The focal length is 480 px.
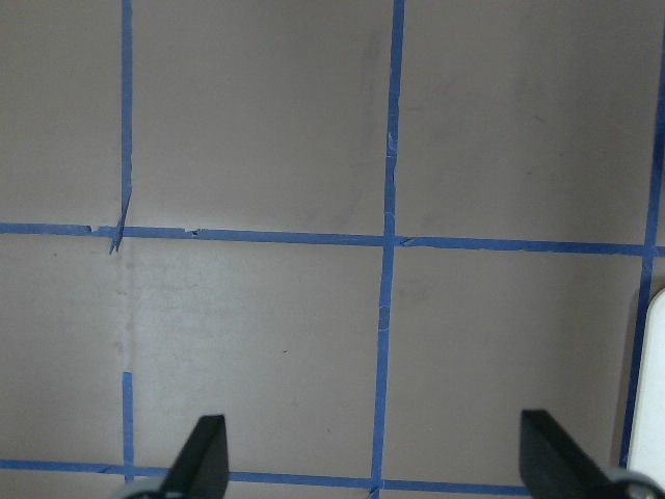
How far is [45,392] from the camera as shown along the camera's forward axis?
46.7 cm

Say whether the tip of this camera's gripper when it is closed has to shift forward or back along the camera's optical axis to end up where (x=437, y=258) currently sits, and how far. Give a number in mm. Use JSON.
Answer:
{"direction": "forward", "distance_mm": 284}

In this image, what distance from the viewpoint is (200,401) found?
1.530ft

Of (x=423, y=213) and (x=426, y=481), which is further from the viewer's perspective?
(x=426, y=481)

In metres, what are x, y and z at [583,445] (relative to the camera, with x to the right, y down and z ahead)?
(0.241, 0.188, 0.464)

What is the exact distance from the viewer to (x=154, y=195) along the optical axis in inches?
17.43

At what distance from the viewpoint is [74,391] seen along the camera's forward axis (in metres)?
0.47

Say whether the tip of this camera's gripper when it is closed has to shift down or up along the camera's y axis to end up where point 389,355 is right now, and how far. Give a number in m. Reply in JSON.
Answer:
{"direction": "down", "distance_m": 0.041}

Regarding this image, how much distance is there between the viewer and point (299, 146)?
0.43m

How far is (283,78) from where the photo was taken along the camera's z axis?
427 millimetres

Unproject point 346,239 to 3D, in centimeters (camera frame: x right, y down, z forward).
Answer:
(1.2, -1.1, 44.4)

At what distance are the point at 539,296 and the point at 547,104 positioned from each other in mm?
173

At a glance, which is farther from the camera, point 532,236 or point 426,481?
point 426,481

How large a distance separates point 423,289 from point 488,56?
0.701 ft

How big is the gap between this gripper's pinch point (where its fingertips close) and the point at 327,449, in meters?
0.34

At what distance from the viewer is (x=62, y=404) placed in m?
0.47

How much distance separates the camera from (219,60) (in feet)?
1.40

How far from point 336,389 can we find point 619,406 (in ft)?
0.89

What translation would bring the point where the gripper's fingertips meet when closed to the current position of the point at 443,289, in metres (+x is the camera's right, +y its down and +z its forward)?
(0.089, -0.022, 0.287)

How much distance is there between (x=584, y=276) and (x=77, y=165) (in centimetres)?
47.6

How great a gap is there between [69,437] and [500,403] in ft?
1.38

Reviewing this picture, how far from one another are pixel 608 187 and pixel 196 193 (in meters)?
0.37

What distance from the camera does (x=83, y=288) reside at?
455mm

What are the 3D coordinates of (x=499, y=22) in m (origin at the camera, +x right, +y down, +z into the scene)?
(0.143, -0.198, 0.416)
